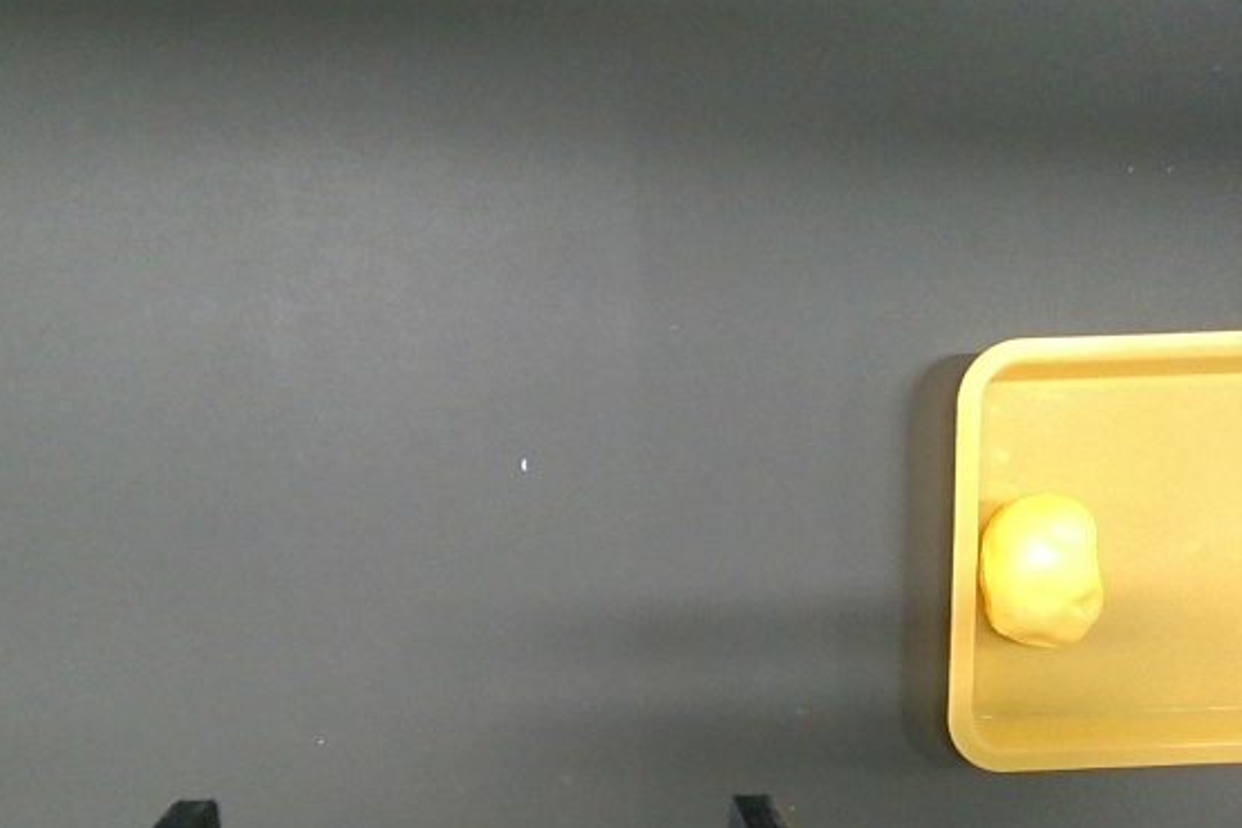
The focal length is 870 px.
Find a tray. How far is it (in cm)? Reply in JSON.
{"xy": [1124, 426], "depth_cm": 53.4}
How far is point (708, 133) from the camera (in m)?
0.512
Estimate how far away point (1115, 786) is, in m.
0.567
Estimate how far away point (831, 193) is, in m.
0.518
